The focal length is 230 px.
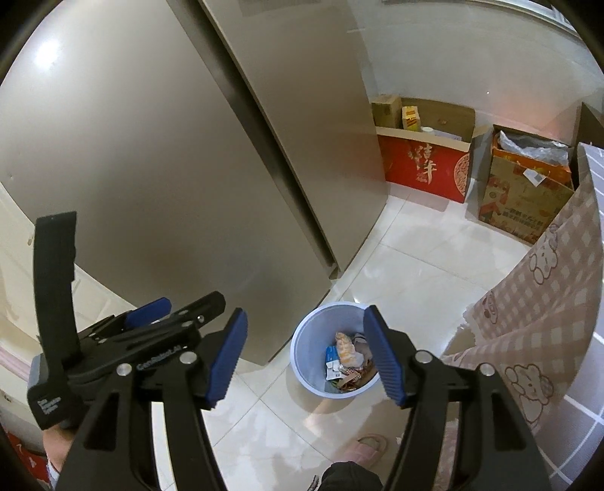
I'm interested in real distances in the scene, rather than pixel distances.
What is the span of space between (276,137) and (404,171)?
782 millimetres

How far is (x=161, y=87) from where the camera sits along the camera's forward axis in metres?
0.240

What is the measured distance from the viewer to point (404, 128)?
813mm

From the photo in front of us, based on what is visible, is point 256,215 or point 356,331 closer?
point 256,215

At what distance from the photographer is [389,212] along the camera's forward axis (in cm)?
102.7

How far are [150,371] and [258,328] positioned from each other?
62.0cm

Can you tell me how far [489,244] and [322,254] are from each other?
2.348 feet

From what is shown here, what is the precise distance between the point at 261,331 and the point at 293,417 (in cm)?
34.1

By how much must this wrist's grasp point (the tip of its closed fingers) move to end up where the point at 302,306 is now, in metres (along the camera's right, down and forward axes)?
(-0.007, 0.148, 0.662)

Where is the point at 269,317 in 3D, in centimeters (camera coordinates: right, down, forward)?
(-10.3, 19.5, 67.9)

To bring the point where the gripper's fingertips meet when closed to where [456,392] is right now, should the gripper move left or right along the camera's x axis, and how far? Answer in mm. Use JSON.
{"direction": "right", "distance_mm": 56}

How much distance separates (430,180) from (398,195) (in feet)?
0.600

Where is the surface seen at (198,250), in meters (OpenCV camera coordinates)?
(-0.203, -0.005, 0.420)

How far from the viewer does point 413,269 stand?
830 mm

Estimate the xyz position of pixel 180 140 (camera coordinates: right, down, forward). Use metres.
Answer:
(-0.200, -0.183, 0.308)

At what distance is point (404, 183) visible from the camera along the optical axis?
1.063 metres

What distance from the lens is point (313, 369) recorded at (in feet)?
2.077

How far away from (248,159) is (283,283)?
362mm

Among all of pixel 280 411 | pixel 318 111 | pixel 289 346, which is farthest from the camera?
pixel 289 346

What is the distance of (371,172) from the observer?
2.709 feet

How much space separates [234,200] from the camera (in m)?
0.437

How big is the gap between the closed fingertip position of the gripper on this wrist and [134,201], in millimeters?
334

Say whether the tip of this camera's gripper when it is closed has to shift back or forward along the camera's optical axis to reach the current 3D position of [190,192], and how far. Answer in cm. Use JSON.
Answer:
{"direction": "forward", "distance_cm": 23.3}

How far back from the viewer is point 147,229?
32.5 centimetres

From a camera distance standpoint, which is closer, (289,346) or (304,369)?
(304,369)

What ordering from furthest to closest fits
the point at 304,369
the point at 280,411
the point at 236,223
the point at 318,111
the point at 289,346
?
the point at 289,346
the point at 280,411
the point at 304,369
the point at 318,111
the point at 236,223

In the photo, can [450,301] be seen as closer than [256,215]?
No
